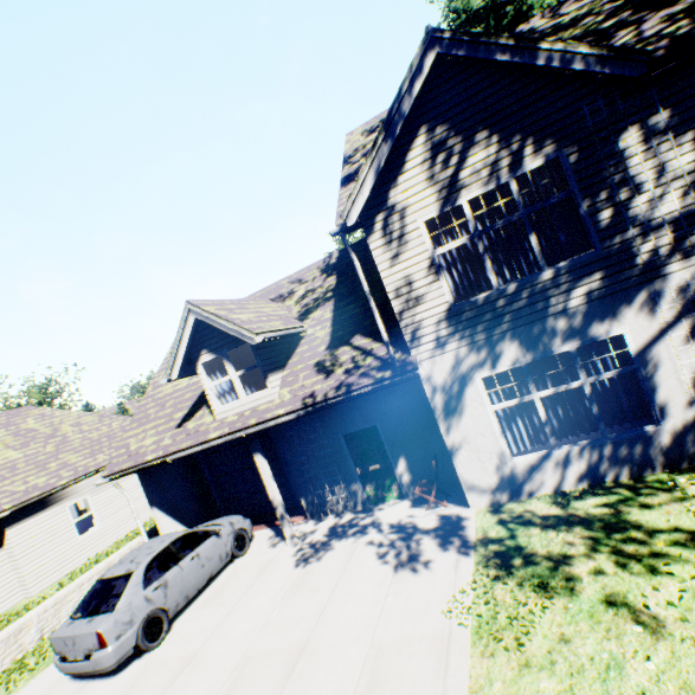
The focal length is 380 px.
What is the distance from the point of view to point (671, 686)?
12.1ft

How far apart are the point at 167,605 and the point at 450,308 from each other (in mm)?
8968

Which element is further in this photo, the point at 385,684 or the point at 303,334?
the point at 303,334

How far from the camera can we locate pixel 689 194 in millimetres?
6407

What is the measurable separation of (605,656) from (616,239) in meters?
6.42

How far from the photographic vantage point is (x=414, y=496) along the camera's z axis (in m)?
10.1

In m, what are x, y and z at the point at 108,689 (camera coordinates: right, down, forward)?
(-4.51, 6.46, 7.14)

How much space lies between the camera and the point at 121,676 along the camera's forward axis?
7.37 m

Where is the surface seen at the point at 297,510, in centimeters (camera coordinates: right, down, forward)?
(-164, 540, 1245)

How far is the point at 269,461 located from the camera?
517 inches

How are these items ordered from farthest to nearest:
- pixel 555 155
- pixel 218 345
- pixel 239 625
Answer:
1. pixel 218 345
2. pixel 239 625
3. pixel 555 155

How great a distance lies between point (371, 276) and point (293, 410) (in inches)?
191

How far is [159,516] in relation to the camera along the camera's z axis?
40.6 feet

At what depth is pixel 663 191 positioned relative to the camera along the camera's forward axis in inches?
258

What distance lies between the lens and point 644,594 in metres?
4.69

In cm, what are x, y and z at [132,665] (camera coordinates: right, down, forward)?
(-432, 639, 758)

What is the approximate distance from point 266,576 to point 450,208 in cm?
932

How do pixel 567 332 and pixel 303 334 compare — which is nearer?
pixel 567 332

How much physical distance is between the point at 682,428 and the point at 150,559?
11336mm

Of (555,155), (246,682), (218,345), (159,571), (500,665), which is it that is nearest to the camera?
(500,665)

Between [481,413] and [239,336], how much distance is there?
5978mm

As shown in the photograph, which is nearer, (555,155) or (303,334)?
(555,155)

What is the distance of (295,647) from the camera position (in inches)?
248
